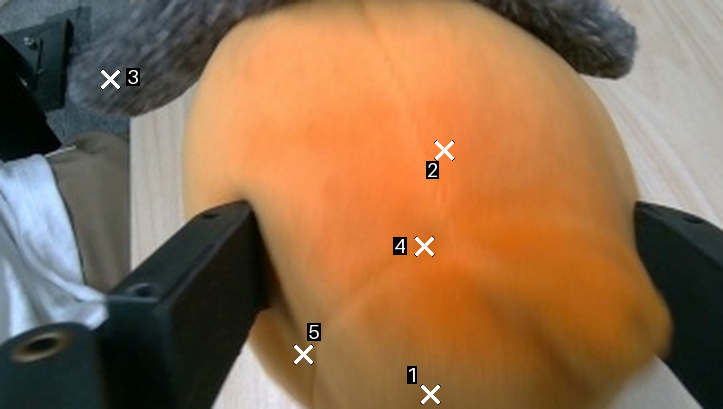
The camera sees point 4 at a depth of 7.5cm.
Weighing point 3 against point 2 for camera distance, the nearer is point 2.
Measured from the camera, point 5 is 8.5cm away.
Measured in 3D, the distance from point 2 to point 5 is 4.2cm.
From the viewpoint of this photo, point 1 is 7.1cm away.
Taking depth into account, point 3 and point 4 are 9.6cm apart.
